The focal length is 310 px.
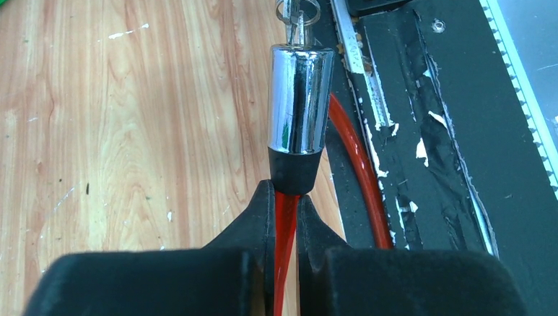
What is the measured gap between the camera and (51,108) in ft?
1.008

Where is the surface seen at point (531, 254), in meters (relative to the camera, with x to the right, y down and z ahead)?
(0.171, 0.065, 0.201)

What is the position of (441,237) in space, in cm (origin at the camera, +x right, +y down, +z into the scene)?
(11.6, 5.7, 21.6)

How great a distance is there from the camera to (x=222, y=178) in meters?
0.258

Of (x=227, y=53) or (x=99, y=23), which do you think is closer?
(x=227, y=53)

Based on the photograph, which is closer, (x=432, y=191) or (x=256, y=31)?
(x=432, y=191)

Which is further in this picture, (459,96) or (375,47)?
(375,47)

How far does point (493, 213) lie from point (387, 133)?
0.306 feet

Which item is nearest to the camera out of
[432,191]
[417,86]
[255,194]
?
[255,194]

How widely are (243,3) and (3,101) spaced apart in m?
0.259

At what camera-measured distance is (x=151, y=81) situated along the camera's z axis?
0.293 meters

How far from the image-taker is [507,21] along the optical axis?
0.790 ft

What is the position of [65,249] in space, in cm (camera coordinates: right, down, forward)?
(-18.2, 7.8, 27.0)

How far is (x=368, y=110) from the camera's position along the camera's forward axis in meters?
0.249

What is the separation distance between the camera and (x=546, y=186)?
0.684ft

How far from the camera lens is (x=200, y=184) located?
261mm

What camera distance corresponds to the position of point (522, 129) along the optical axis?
22.0 centimetres

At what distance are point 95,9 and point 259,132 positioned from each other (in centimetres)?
22.7

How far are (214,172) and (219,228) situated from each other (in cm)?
4.6

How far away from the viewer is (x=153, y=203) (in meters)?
0.265

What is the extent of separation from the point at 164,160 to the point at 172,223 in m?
0.054

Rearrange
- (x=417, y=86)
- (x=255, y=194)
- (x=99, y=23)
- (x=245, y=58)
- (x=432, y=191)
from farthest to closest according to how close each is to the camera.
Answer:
(x=99, y=23), (x=245, y=58), (x=417, y=86), (x=432, y=191), (x=255, y=194)

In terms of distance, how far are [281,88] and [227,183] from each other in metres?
0.156
